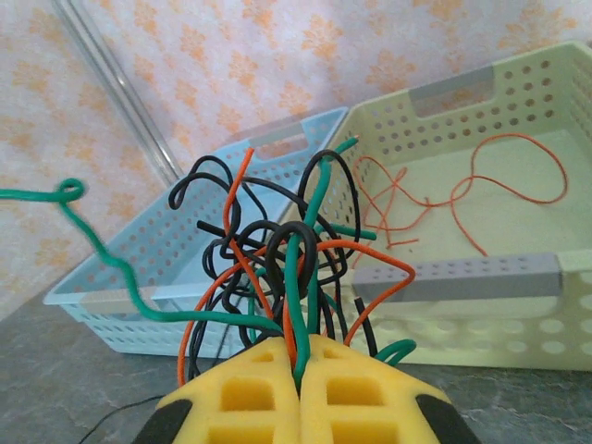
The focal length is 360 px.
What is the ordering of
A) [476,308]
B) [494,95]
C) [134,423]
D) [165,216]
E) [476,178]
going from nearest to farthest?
[476,308]
[134,423]
[476,178]
[494,95]
[165,216]

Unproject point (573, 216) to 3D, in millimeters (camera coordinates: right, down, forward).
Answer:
(190, -1, 249)

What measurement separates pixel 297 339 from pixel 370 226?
267 mm

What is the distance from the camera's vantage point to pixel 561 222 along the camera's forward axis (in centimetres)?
24.9

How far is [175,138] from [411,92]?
0.485 meters

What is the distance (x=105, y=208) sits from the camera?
66.4cm

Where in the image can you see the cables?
(277, 250)

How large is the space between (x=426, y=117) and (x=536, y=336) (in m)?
0.278

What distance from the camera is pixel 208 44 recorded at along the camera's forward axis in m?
0.526

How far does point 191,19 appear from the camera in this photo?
51.5 centimetres

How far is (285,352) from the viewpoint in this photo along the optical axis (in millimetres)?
82

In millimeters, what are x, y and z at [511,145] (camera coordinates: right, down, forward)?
(211, -73, 357)

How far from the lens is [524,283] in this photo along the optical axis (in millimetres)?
134

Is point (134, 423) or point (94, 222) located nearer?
point (134, 423)

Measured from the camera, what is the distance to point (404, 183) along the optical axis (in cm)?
37.7

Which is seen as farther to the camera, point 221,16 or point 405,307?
point 221,16

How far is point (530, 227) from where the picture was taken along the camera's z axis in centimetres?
25.8

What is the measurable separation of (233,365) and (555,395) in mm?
171

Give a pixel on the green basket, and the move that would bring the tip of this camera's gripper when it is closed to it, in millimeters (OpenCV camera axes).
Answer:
[462, 277], offset (64, -12, 48)
